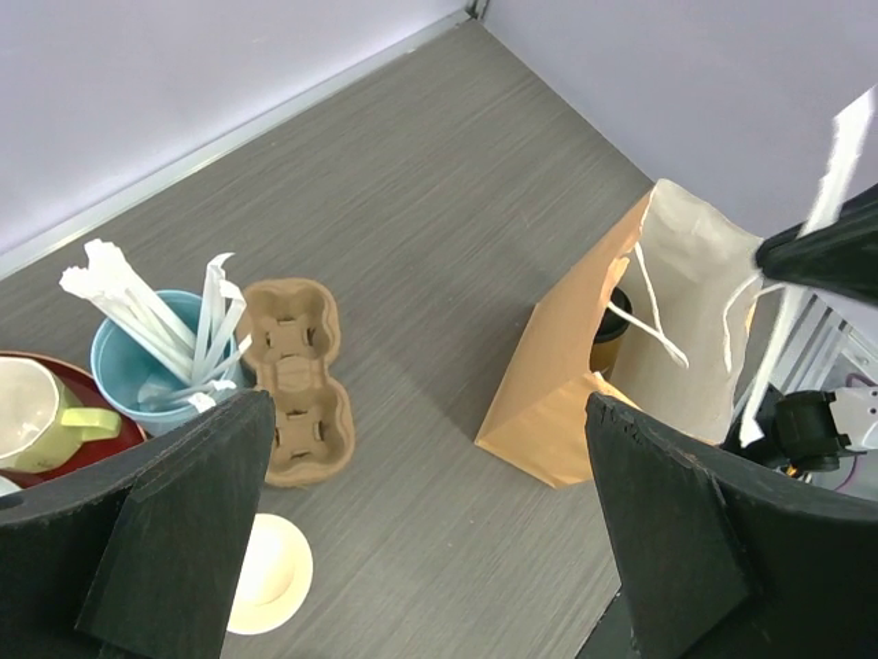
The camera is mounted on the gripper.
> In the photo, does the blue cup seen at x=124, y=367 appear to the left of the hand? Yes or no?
Yes.
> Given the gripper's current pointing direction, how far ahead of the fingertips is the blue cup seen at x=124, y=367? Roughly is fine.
Approximately 19 cm.
